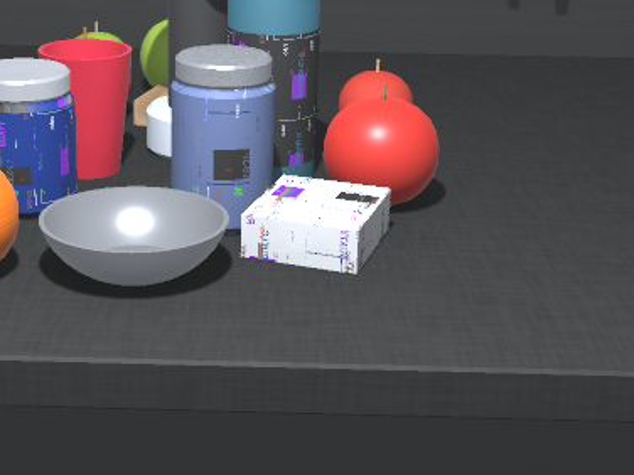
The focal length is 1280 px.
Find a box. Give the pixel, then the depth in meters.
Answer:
(316,223), 0.770 meters

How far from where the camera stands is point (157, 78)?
111.1 centimetres

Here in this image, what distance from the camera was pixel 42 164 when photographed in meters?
0.83

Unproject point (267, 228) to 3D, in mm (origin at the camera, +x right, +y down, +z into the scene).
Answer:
(-30, -6, 780)

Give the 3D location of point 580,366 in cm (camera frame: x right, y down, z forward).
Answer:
(13.6, 6.6, 67.3)

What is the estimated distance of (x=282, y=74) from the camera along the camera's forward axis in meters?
0.89

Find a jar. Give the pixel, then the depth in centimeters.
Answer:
(26, 128), 81.3 centimeters

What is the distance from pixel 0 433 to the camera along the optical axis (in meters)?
1.60

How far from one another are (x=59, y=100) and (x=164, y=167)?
140 mm

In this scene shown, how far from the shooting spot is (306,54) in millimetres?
894

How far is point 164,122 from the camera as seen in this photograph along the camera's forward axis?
957 mm

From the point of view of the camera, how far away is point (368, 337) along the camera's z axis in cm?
69.4

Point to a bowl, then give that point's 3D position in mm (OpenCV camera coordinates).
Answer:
[134,231], at (-115, -4, 800)

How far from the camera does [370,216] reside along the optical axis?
78.8cm
